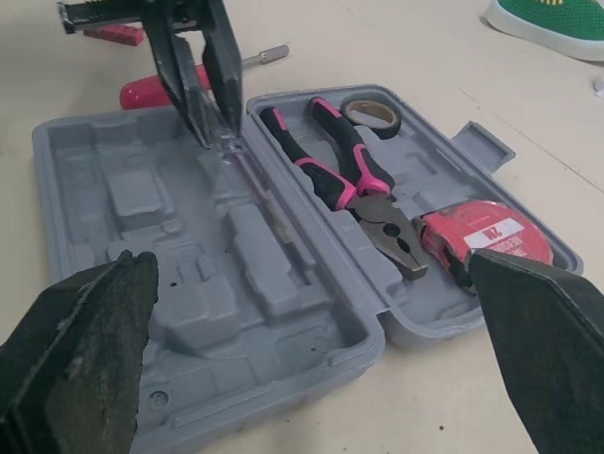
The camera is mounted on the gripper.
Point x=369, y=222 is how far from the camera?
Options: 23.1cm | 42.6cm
23.1cm
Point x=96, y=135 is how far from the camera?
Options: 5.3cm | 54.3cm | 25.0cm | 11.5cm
25.0cm
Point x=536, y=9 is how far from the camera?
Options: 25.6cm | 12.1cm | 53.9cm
53.9cm
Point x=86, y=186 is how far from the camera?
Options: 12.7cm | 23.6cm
23.6cm
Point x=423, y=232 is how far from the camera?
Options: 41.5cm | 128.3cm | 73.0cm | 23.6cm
23.6cm
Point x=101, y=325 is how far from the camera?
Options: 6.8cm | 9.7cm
6.8cm
